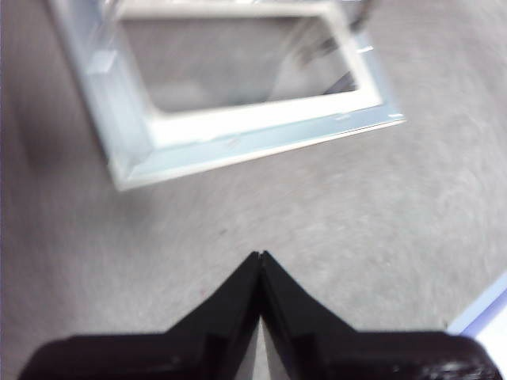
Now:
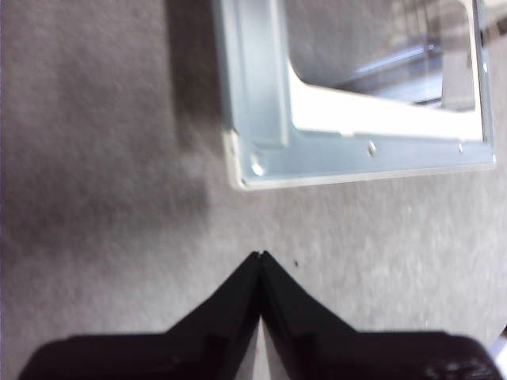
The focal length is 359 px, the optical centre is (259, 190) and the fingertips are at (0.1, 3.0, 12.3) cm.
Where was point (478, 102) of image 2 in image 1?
[365, 77]
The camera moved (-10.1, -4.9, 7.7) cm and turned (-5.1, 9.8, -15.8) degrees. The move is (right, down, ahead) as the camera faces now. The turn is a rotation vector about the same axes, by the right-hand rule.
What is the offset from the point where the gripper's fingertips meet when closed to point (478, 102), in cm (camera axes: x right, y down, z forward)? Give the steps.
In image 1: (365, 77)
Lens distortion: small
With the camera's turn undone = (365, 77) rotated by (5.1, -9.8, 15.8) degrees = (334, 72)
Disparity in x = 334 - 478 = -144 px
Pixels from centre = 334 - 259 = 75 px
Depth = (focal length * move right - pixels from centre * move ahead) / disparity = (359 * (-10.1) - 75 * 7.7) / (-144) = (-3625.9 - 577.5) / (-144) = -4203.4 / (-144) = 29.2 cm
Right of the camera = (x - centre x) * depth / focal length = (478 - 259) * 29.2 / 359 = 17.8 cm
Down from the camera = (y - centre y) * depth / focal length = (102 - 190) * 29.2 / 359 = -7.2 cm
Offset = (right, down, depth) - fingertips = (17.8, -7.2, 29.2) - (0.1, 3.0, 12.3) = (17.7, -10.2, 16.9) cm
Between the fingers? no
